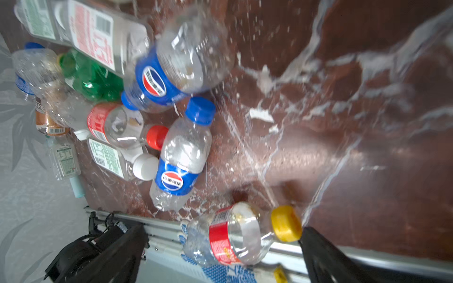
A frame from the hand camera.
Is the pixel column number of the white cap seen at x=145, y=165 higher than that of the image's centre column?
Answer:
no
To carry something from the white cap seen at x=145, y=165 over to the yellow cap seen at x=287, y=224, which direction in the camera image does the arm travel, left or right?
Answer:
right
If a laser dot intended for the green bottle seen at x=96, y=83 fell on the yellow cap seen at x=287, y=224, would the dot be off to the right or left of where it should be?
Answer:
right
Would the camera flash's light be weaker by the time it reached the yellow cap seen at x=287, y=224 than at the green bottle seen at x=96, y=83?
Answer:
no
If you push the green bottle seen at x=96, y=83 sideways from its left side, as seen from the camera, does it move toward the gripper or away from the gripper?
Answer:
toward the gripper
Starting at the camera, which would the arm touch after the shorter straight move, the green bottle seen at x=96, y=83 or the yellow cap seen at x=287, y=224?
Answer:
the yellow cap
